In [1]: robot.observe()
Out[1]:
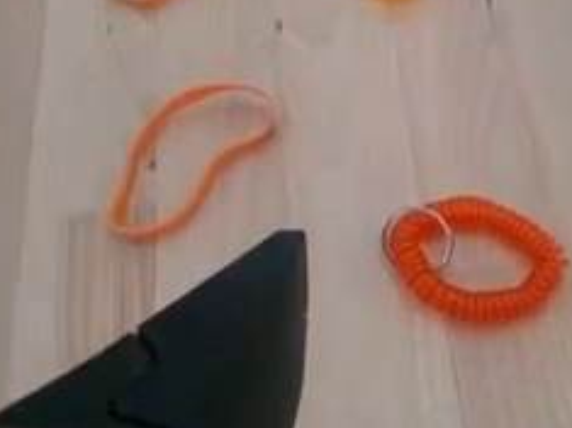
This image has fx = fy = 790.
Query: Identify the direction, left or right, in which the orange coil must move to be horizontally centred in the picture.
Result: Left.
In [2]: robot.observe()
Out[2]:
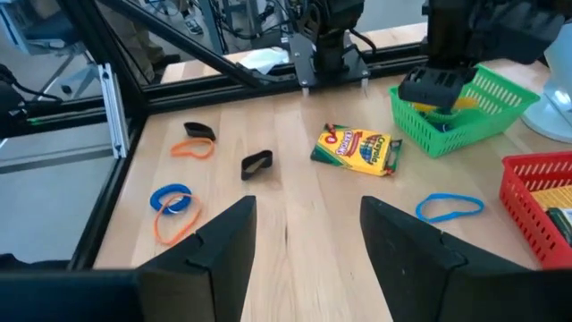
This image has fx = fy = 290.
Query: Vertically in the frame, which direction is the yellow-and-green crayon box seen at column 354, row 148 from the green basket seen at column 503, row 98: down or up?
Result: Down.
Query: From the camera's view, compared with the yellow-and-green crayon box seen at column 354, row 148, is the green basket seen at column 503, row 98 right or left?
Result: Right.
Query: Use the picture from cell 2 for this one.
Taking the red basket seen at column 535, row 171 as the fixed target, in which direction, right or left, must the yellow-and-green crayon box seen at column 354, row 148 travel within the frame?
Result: Right.
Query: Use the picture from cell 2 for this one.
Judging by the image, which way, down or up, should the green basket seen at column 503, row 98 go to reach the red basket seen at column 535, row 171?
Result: Down.
